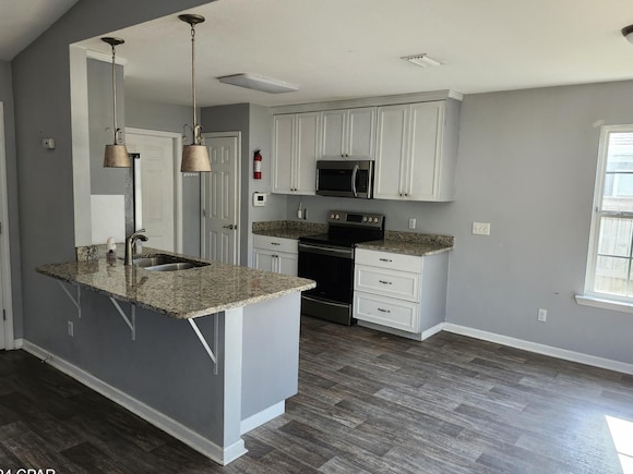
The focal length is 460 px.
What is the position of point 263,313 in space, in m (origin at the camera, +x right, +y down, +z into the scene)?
(-0.32, 0.46, 2.77)

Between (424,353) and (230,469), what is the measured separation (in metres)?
2.25

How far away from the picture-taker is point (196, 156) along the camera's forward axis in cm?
252

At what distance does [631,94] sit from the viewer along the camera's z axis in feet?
12.1

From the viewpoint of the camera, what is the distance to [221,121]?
5.63 m

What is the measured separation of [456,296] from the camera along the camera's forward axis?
4.72 m

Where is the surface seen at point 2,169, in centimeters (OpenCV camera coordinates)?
(-256, -55, 380)

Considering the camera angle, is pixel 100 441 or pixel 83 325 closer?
pixel 100 441

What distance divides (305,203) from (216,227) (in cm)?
114

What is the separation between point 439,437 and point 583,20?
2427 mm

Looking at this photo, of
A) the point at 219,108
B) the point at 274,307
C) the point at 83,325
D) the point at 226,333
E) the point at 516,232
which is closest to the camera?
the point at 226,333

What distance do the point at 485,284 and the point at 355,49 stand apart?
8.73 ft

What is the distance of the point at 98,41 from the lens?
303 cm

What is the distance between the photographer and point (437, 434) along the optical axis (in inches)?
112

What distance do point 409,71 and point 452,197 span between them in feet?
5.00

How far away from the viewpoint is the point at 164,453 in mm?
2536

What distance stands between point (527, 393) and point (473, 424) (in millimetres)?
709

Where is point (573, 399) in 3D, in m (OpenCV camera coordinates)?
(1.85, 1.17, 3.33)

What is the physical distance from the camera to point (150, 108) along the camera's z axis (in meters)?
5.21

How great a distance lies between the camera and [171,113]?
542 cm

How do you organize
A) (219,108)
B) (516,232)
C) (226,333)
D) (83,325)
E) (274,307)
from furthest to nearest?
1. (219,108)
2. (516,232)
3. (83,325)
4. (274,307)
5. (226,333)

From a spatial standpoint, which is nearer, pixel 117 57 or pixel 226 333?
pixel 226 333
